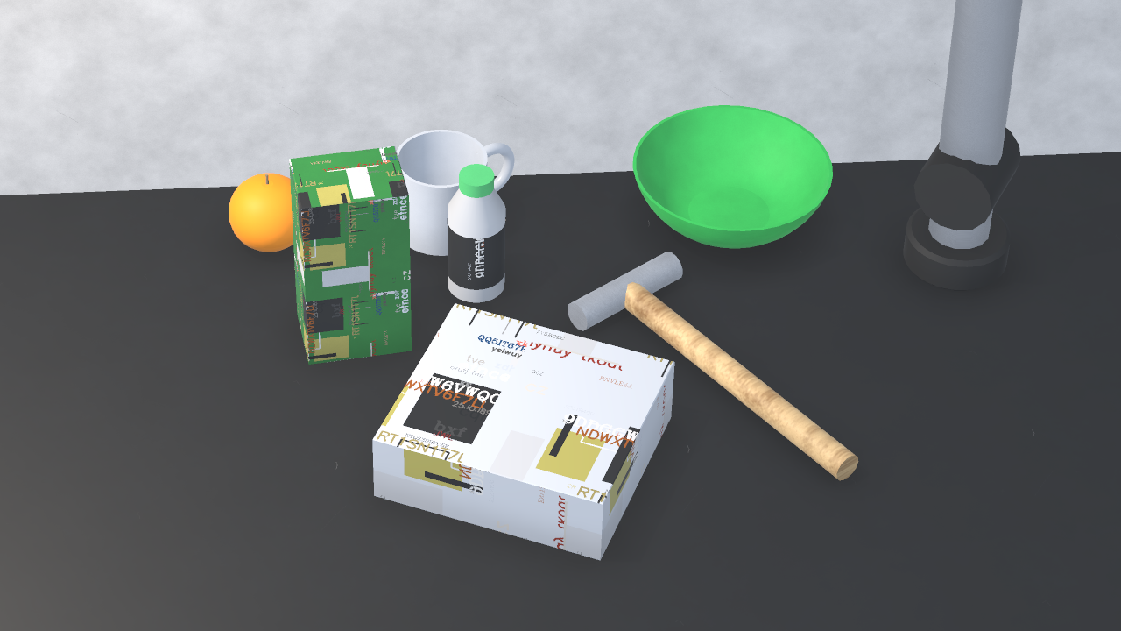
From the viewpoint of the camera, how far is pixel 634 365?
232.1cm

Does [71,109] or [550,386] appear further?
[71,109]

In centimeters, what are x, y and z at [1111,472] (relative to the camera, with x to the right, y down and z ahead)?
(45.5, 13.0, 233.3)

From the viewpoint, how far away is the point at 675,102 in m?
2.998

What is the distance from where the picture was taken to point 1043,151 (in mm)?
3089

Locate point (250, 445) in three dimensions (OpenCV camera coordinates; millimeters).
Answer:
(-256, 107, 2334)

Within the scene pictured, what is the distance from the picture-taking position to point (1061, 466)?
92.03 inches

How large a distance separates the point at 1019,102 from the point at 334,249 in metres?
1.000

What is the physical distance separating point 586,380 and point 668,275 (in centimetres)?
20.6

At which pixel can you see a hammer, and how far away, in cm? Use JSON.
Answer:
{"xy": [708, 357], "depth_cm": 239.3}

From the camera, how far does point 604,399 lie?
2.291 metres

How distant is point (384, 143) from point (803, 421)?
817 millimetres

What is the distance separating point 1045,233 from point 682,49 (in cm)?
54.0

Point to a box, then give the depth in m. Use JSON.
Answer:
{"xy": [351, 254], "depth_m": 2.336}

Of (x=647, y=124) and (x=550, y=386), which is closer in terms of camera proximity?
(x=550, y=386)

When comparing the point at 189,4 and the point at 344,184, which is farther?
the point at 189,4

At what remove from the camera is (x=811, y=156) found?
256.6cm

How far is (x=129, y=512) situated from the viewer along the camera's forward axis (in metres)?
2.274

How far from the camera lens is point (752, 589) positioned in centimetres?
222.7
